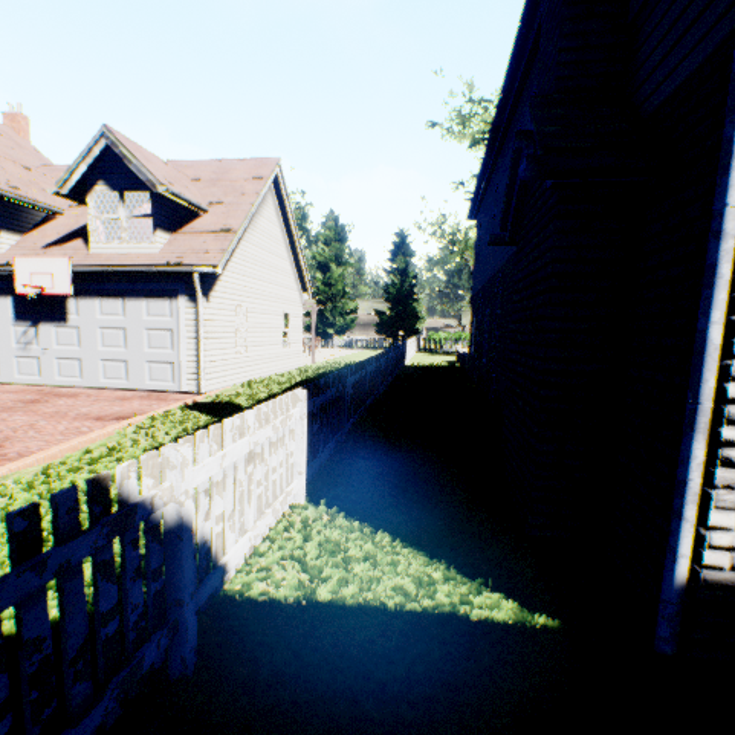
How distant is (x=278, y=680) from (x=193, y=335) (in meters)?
12.0

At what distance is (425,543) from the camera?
445cm

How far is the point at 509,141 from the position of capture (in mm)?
12445

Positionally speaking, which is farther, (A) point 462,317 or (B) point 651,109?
(A) point 462,317

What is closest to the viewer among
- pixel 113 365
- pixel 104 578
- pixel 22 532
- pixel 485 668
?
pixel 22 532

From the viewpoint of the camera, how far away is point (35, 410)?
10.9 metres

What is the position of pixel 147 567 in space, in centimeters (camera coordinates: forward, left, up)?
(249, 118, -108)

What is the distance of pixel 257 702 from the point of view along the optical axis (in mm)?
2499

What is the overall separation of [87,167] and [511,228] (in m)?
12.3

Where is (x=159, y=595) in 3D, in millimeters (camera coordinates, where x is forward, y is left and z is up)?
(2576, 1161, -1272)

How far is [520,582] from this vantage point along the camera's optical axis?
3863 millimetres

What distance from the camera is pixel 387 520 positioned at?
16.1 feet

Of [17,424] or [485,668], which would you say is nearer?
[485,668]

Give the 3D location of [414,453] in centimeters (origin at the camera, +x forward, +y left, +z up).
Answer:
(737, -70, -132)

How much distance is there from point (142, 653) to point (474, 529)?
326 centimetres

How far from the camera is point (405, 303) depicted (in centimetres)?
5130

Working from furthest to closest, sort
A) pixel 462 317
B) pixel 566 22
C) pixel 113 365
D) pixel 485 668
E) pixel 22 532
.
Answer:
1. pixel 462 317
2. pixel 113 365
3. pixel 566 22
4. pixel 485 668
5. pixel 22 532

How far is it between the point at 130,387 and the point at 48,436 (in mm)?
5625

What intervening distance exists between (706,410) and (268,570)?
11.1 feet

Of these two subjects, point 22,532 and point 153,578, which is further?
point 153,578

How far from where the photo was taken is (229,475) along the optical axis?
11.6ft

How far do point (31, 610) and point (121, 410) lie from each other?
10506mm

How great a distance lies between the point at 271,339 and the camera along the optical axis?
19.1m
